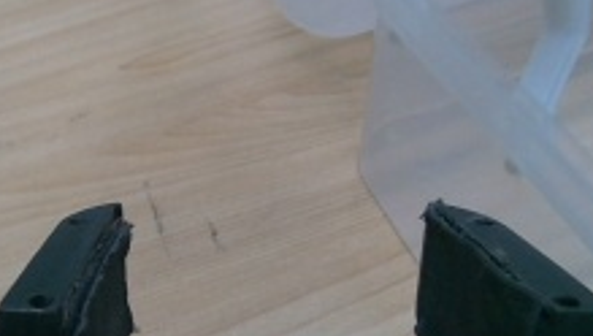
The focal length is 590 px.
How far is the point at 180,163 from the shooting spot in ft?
0.886

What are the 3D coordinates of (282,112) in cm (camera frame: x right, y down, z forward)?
(-0.8, -2.7, 29.2)

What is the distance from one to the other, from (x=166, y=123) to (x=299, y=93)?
68 mm

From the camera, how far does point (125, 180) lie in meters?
0.263

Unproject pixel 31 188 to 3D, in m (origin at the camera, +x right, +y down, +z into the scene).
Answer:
(-0.123, 0.009, 0.258)

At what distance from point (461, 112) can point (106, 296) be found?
5.09 inches

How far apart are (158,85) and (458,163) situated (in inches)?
6.64

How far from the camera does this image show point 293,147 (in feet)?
0.912

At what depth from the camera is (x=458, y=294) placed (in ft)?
0.299

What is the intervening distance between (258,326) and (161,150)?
10.0 cm

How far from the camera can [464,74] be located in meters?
0.169

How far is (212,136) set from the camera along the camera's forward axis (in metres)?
0.281

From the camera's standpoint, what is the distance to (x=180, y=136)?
280 millimetres

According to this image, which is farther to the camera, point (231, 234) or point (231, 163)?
point (231, 163)

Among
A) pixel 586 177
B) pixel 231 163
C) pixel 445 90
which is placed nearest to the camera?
pixel 586 177

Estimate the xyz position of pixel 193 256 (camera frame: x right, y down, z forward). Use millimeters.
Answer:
(-43, 37, 240)

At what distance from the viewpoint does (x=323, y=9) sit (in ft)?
1.075

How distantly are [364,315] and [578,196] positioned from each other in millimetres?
104

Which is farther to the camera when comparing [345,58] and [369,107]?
[345,58]

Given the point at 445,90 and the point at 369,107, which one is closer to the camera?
the point at 445,90

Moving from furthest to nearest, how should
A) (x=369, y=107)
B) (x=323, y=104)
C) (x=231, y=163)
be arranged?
(x=323, y=104)
(x=231, y=163)
(x=369, y=107)

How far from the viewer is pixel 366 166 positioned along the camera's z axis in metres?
0.259
